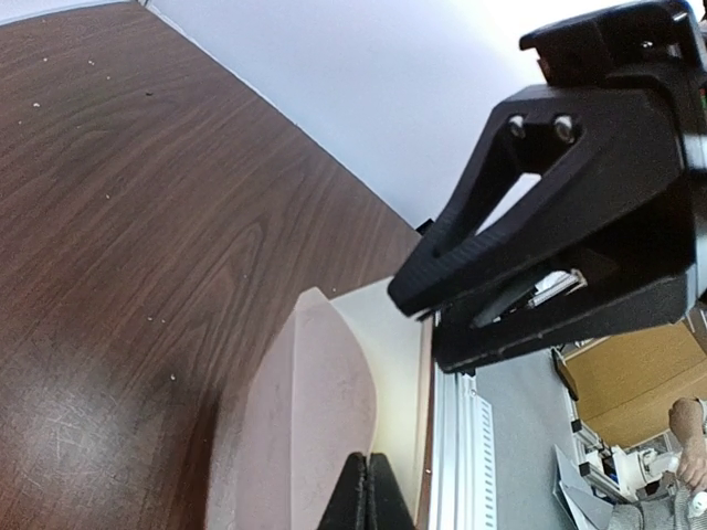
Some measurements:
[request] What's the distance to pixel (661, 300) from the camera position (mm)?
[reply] around 81 millimeters
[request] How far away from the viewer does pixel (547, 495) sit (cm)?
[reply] around 48.8 centimeters
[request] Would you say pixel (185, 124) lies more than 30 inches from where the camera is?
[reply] nope
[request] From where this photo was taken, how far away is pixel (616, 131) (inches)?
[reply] around 2.4 inches
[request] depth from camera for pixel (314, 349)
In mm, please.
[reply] around 140 millimeters
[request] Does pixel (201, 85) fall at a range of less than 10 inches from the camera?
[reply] nope
